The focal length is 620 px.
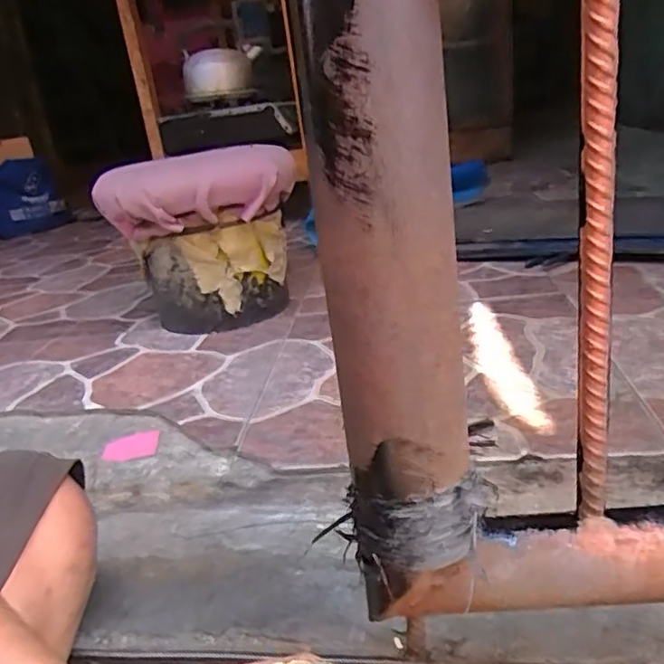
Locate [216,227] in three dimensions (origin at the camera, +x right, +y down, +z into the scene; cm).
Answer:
(-16.9, -15.3, 90.2)

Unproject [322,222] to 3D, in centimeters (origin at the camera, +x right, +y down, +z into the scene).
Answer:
(-0.4, -4.5, 25.1)

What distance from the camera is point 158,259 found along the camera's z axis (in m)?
0.932

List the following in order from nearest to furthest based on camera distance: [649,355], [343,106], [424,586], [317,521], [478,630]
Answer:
[343,106] < [424,586] < [478,630] < [317,521] < [649,355]

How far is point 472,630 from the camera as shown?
415 millimetres

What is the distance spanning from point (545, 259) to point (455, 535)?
2.729ft

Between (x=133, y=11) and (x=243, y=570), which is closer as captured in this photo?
(x=243, y=570)

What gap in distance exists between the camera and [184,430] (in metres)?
0.684

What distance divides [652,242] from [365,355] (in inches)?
35.71

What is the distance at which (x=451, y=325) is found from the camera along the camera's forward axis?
25.5cm

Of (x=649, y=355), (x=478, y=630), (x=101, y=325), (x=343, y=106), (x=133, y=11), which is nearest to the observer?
(x=343, y=106)

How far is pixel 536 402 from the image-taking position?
63.2 centimetres

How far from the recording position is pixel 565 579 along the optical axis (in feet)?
0.944

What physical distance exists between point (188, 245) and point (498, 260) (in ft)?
1.720

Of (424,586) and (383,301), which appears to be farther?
(424,586)

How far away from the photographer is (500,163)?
90.32 inches

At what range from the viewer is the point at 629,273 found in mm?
932

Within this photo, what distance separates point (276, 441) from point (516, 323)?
1.242ft

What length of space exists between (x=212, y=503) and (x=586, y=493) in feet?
1.292

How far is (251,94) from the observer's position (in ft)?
5.351

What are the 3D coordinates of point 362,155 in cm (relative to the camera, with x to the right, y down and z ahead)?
(1.1, -6.5, 22.5)

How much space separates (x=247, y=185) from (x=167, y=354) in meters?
0.267
